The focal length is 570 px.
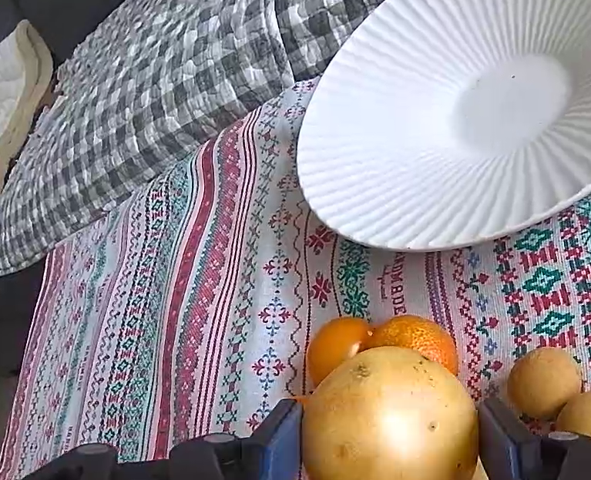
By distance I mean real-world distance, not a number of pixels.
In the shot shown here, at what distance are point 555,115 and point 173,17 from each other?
427 mm

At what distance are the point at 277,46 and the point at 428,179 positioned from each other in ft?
0.648

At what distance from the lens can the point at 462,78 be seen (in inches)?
11.52

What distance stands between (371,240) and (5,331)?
94.7 cm

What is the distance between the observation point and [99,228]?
56.8 cm

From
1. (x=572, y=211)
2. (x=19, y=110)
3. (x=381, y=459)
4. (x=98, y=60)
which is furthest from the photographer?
(x=19, y=110)

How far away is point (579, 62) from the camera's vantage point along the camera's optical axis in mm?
239

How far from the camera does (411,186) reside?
0.844 feet

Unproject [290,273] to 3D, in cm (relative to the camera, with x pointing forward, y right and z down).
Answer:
(31.5, -0.3, 1.8)

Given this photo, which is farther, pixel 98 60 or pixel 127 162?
pixel 98 60

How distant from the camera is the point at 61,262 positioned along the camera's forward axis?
0.610m

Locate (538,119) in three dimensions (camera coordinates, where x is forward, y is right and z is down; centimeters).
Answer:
(24.6, 11.1, -5.8)

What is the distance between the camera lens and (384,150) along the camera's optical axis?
0.938 feet

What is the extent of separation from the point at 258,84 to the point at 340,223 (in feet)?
0.691

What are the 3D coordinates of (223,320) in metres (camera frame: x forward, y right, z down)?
(0.332, -0.042, 0.046)

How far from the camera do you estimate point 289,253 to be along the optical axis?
32.0cm

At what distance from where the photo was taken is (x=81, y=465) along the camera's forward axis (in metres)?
0.086

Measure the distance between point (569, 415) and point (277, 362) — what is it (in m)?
0.160

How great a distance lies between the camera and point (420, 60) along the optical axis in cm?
30.6

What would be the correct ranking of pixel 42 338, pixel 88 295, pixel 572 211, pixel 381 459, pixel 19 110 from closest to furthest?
pixel 381 459, pixel 572 211, pixel 88 295, pixel 42 338, pixel 19 110

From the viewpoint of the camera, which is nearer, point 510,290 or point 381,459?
point 381,459

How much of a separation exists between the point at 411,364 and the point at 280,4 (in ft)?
1.145

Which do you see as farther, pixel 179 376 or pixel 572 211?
pixel 179 376
